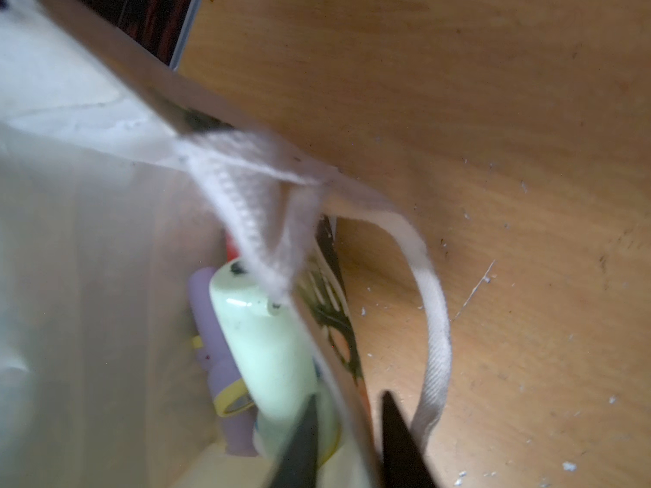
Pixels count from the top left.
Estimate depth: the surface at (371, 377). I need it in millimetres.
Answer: 268 millimetres.
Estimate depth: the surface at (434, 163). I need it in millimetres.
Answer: 268 millimetres.
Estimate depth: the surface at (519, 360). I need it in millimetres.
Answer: 227 millimetres.
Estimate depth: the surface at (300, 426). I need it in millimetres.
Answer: 80 millimetres.
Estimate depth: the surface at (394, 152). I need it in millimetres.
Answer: 283 millimetres.
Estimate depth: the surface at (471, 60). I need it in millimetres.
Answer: 265 millimetres.
